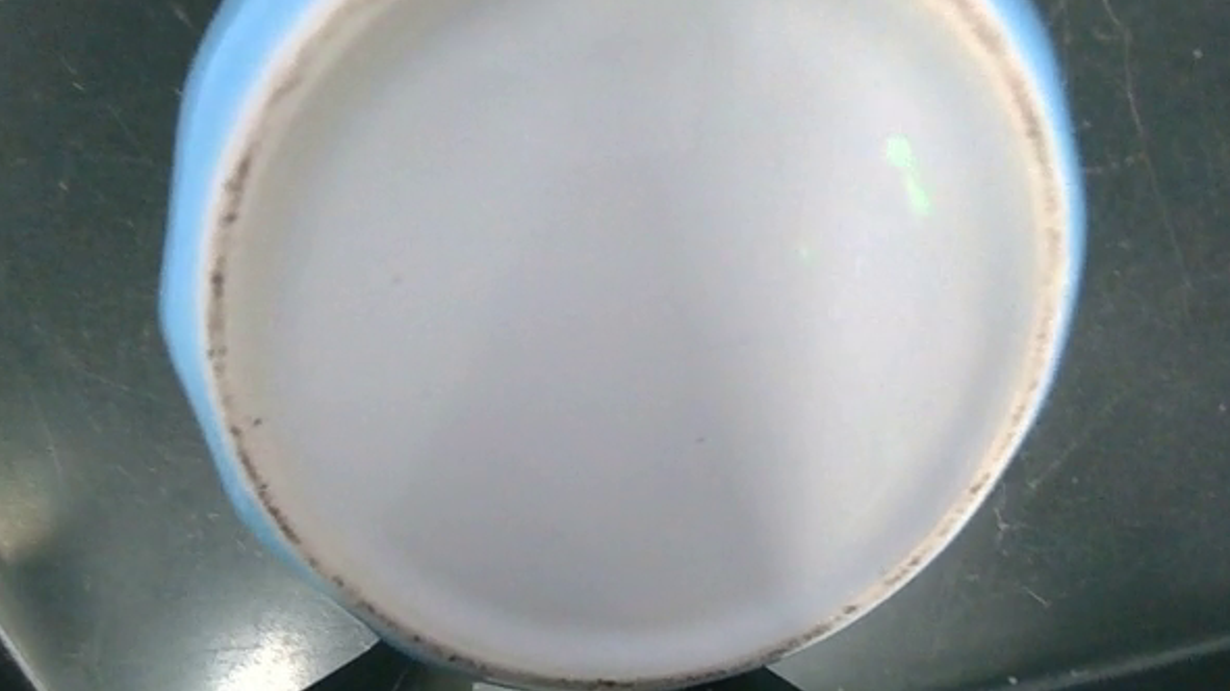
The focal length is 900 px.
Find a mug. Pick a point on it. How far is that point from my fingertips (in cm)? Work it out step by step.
Where the fingertips would meet: pixel (561, 588), depth ≈ 14.9 cm
Mug: pixel (627, 227), depth ≈ 6.7 cm
Forward = object depth − fingertip depth = 6.7 − 14.9 = -8.2 cm
Right of the fingertips ≈ 0.6 cm
Down from the fingertips ≈ -3.7 cm
Total distance = √(forward² + right² + down²) = √((-8.2)² + 0.6² + (-3.7)²) = 9.0 cm
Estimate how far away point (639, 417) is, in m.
0.07
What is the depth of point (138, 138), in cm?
14.2
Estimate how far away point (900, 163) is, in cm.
6.7
